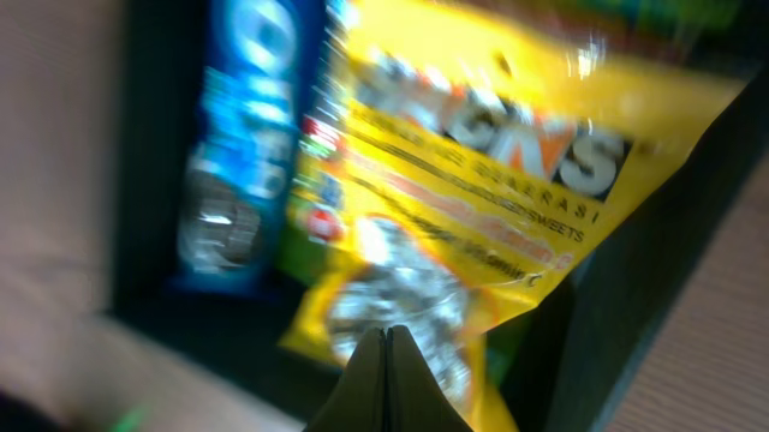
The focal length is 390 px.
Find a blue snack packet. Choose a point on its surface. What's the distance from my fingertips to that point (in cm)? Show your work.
Where the fingertips would meet: at (380, 357), depth ≈ 9.5 cm
Blue snack packet: at (266, 31), depth ≈ 16.5 cm
Forward = object depth − fingertip depth = 16.5 − 9.5 = 7.0 cm
Right of the fingertips ≈ -4.9 cm
Down from the fingertips ≈ -11.3 cm
Total distance = √(forward² + right² + down²) = √(7.0² + (-4.9)² + (-11.3)²) = 14.2 cm
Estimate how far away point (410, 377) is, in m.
0.070
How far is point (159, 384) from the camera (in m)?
0.302
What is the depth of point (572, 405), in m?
0.132
